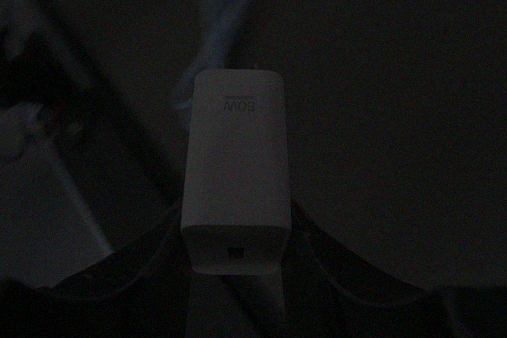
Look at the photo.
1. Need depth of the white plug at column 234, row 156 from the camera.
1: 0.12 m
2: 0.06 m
1
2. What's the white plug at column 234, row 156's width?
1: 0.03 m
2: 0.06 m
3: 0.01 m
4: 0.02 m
1
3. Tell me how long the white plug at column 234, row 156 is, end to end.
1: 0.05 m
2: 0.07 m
2
